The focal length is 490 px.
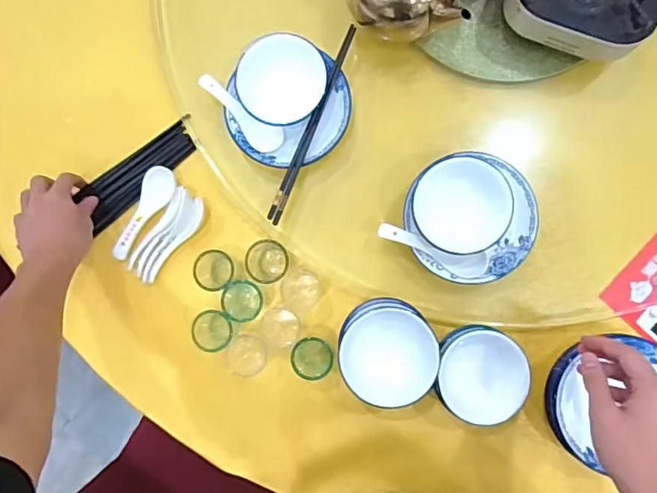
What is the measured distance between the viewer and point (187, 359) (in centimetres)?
66.9

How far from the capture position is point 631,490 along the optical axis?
1.363 feet

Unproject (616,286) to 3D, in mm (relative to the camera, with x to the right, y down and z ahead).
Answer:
(374, 52, 641)

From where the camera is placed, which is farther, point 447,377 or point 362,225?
point 362,225

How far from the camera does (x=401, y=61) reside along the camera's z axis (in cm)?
68.3

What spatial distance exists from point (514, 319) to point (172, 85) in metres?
0.566

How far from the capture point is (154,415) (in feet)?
2.180

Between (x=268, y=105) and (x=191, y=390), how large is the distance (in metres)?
0.389

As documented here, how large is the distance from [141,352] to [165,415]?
0.295ft

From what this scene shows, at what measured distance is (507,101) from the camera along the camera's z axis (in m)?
0.684

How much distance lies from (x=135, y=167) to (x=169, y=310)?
206 millimetres

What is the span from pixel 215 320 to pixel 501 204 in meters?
0.398

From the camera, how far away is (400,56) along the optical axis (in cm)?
68.3

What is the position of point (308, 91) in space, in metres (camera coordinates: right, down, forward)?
(-0.024, -0.189, 0.601)

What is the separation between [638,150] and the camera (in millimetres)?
666

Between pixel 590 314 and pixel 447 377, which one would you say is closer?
pixel 447 377

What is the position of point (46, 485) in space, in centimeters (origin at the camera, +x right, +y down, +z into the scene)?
(-79.4, 67.3, 138.6)

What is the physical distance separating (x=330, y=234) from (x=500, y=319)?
0.819 feet

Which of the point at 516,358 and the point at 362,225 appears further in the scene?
the point at 362,225

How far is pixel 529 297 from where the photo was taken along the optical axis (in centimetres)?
64.4

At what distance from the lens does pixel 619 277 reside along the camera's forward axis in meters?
0.644
